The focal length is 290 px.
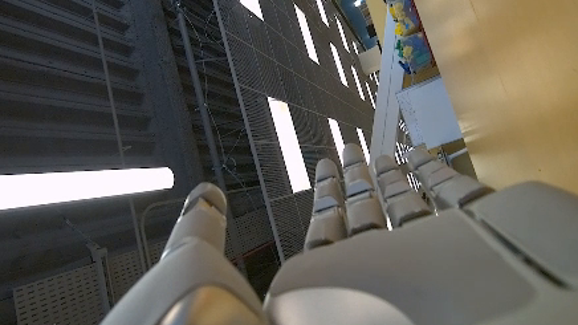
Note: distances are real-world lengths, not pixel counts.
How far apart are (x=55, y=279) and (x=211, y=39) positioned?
12.312 ft

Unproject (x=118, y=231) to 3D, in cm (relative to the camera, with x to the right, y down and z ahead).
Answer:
(-156.0, 57.6, 268.0)

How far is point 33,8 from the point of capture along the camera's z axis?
8.732 ft

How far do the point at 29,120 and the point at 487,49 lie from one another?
122.84 inches

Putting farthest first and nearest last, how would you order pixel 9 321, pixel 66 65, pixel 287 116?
pixel 287 116 > pixel 66 65 > pixel 9 321

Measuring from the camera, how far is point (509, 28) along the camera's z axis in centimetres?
38.2

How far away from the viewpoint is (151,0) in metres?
3.518

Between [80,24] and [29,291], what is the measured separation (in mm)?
2694

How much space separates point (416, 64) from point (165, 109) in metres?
3.564

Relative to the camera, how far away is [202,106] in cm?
335.8

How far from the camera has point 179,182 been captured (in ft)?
10.364

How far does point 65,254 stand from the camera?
2360mm

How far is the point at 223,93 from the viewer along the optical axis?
4.374 metres

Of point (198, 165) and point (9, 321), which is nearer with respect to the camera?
point (9, 321)

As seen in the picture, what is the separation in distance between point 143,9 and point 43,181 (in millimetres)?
2854

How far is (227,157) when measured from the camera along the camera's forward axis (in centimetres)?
383.0

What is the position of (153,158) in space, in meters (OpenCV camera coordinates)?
(-1.527, -0.044, 3.268)

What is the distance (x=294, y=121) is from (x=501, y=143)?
3.411 m

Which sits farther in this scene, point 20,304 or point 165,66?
point 165,66

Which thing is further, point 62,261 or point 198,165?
point 198,165

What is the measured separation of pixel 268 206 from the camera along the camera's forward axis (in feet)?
9.195

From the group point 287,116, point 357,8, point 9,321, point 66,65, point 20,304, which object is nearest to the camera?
point 20,304

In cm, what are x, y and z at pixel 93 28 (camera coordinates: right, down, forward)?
(-212.6, -133.8, 311.8)
